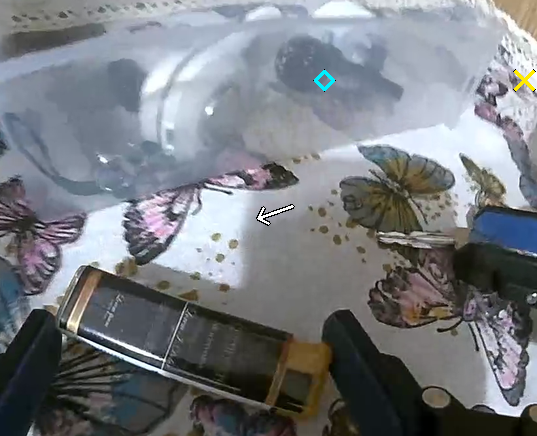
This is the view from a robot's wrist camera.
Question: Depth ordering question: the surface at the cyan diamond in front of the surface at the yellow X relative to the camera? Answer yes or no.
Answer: Yes.

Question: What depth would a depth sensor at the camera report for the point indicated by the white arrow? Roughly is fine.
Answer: About 16 cm.

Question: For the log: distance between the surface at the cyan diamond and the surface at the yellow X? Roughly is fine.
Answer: About 32 cm.

